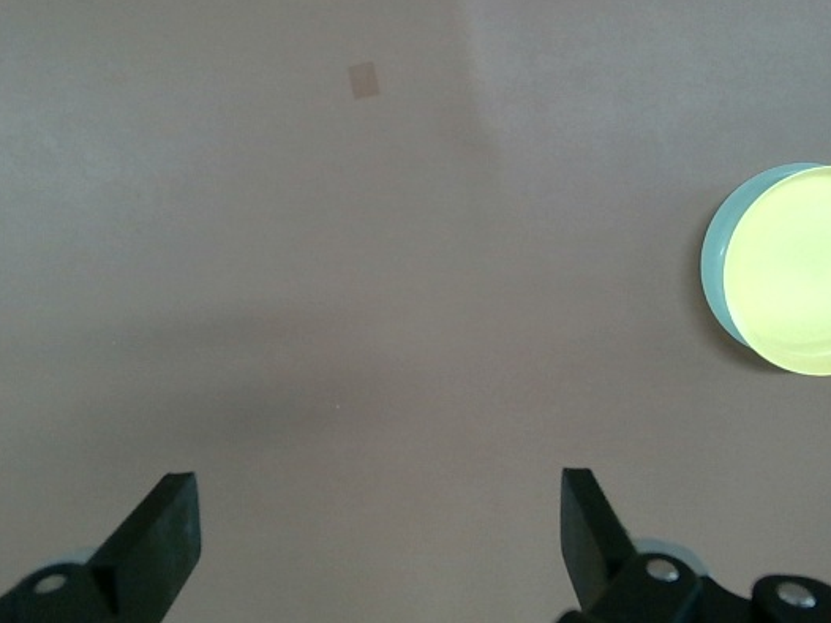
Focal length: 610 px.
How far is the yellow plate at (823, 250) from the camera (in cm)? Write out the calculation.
Physical span ≈ 18.6 cm
Edge pixels: (822, 166), (822, 375)
Span in pixels = 375 − 166 = 209 px
Distance = focal length × physical span ÷ span in pixels = 610 × 18.6 ÷ 209 = 54.3 cm
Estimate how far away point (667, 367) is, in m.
0.571
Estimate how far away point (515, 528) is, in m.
0.590
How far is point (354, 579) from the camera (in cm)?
59.8
